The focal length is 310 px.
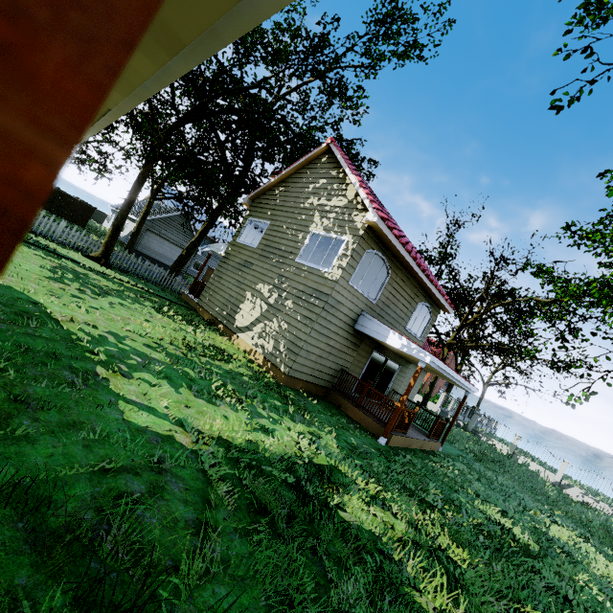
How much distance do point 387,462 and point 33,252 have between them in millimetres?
12547

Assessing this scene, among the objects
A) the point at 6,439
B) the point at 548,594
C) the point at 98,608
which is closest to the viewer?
the point at 98,608

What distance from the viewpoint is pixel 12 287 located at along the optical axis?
627 cm

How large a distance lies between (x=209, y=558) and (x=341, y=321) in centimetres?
890

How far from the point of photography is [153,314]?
10.3 metres

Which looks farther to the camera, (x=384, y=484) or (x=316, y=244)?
(x=316, y=244)

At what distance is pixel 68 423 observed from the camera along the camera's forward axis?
341 cm

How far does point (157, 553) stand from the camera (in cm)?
237

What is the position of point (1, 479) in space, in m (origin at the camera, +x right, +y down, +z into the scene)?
(-2.43, 1.38, 2.45)

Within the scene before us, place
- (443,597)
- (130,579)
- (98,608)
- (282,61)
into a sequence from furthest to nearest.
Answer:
(282,61) > (443,597) > (130,579) > (98,608)

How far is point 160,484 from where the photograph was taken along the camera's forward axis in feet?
10.7

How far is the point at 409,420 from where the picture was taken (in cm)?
1068

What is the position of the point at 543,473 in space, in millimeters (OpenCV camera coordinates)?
(18127, 12781, 23438)

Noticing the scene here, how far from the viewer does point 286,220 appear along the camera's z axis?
44.2 ft

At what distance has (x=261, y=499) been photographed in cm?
388

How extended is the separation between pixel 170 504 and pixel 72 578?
1.06 m

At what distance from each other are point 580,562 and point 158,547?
34.9 ft

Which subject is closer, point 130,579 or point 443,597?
point 130,579

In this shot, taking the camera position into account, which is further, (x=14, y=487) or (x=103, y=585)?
(x=14, y=487)

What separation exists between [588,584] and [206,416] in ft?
31.5

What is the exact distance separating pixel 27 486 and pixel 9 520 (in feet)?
1.14

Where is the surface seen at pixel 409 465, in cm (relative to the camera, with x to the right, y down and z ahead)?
(294, 453, 875)

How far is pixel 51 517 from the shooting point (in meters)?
2.36
